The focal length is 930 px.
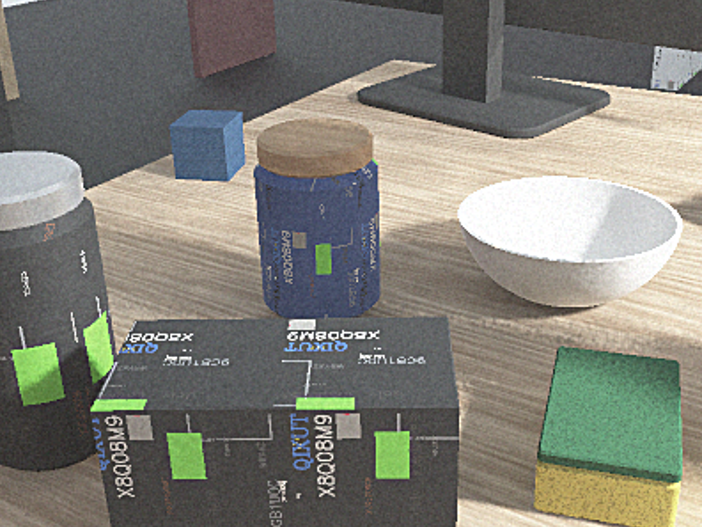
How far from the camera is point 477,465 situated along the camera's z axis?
0.420 meters

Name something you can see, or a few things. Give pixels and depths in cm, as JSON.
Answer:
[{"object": "bowl", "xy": [568, 233], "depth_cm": 61.0}, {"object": "jar", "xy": [318, 219], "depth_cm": 50.4}]

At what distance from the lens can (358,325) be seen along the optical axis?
0.380m

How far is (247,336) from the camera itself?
37.5cm

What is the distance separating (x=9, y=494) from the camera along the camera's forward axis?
41.2 cm

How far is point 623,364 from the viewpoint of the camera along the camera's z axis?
0.433m

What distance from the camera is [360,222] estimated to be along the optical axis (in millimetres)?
515

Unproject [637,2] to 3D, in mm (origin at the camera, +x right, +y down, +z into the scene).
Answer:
(246, -224, 791)

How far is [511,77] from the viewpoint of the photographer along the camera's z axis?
993 mm

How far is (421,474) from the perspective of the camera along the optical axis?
1.116ft

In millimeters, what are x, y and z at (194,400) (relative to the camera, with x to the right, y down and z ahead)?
(-57, 49, 335)
